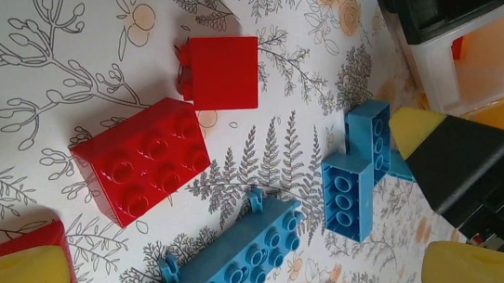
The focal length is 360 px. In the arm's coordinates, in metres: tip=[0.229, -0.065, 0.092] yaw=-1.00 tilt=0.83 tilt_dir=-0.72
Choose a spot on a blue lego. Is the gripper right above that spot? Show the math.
Blue lego: pixel (367, 122)
Going straight down, the gripper lands at: (128, 194)
Error right in the image ≈ 0.195 m
Error up in the image ≈ -0.006 m (measured in the arm's xy plane; from this camera angle, the point appears above the landing spot)
Image right, in the arm's axes = (cos(yaw), sin(yaw)) = (cos(-1.00), sin(-1.00)) = (0.540, -0.841)
Image up, in the arm's axes = (-sin(yaw), cos(yaw)) = (0.841, 0.540)
Move = error right · image right + error up · image up = 0.195 · (0.540, -0.841) + (-0.006) · (0.841, 0.540) = (0.100, -0.167) m
Goal = tip + move = (0.229, -0.065) + (0.100, -0.167) = (0.329, -0.232) m
Distance to move = √(0.100² + (-0.167)²) = 0.195 m
Lined up (within 0.02 m)? 0.195 ≥ 0.02, so no
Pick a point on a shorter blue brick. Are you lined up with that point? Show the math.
Shorter blue brick: pixel (349, 186)
Going straight down, the gripper lands at: (128, 194)
Error right in the image ≈ 0.170 m
Error up in the image ≈ -0.051 m (measured in the arm's xy plane; from this camera angle, the point appears above the landing spot)
Image right, in the arm's axes = (cos(yaw), sin(yaw)) = (cos(-1.00), sin(-1.00)) = (0.540, -0.841)
Image up, in the arm's axes = (-sin(yaw), cos(yaw)) = (0.841, 0.540)
Move = error right · image right + error up · image up = 0.170 · (0.540, -0.841) + (-0.051) · (0.841, 0.540) = (0.049, -0.171) m
Goal = tip + move = (0.229, -0.065) + (0.049, -0.171) = (0.278, -0.236) m
Distance to move = √(0.049² + (-0.171)²) = 0.178 m
Lined up (within 0.02 m)? 0.178 ≥ 0.02, so no
